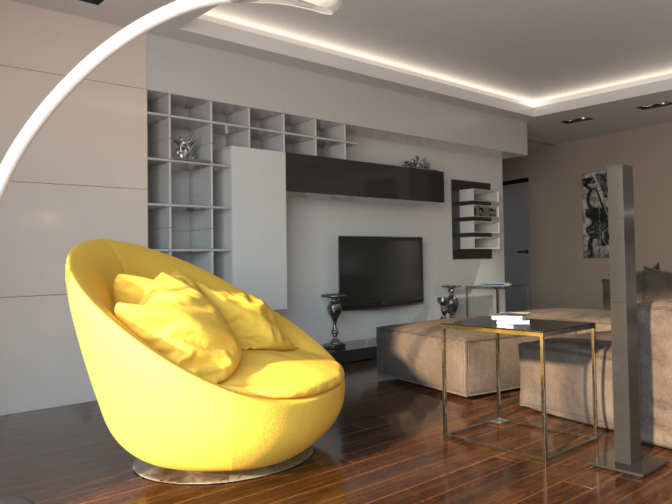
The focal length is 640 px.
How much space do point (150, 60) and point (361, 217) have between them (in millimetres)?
2484

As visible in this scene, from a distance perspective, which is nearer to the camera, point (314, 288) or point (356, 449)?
point (356, 449)

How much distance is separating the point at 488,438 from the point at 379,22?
126 inches

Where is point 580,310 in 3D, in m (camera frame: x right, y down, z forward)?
(2.04, 0.50, 5.21)

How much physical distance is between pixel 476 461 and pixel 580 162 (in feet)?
22.3

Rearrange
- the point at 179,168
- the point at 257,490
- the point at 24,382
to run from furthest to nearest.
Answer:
the point at 179,168, the point at 24,382, the point at 257,490

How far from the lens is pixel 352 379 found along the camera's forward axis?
4.80 metres

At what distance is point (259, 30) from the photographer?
5100 millimetres

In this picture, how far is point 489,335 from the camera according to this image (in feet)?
13.3

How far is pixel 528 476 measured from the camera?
255 cm

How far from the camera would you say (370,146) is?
643 cm

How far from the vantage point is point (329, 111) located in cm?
564

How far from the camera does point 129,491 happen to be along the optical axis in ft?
8.69

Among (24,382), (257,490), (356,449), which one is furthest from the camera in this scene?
(24,382)

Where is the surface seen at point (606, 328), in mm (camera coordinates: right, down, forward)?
(2032, 580, 4673)

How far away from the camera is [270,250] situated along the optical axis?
17.2 ft

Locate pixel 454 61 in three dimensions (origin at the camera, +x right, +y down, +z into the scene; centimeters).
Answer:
(108, -175, 577)

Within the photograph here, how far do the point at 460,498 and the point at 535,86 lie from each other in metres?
5.27

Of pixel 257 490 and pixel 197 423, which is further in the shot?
pixel 257 490

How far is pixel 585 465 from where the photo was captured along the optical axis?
264 centimetres

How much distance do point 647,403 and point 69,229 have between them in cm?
356

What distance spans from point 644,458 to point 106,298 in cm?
239

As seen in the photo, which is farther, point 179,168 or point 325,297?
point 325,297
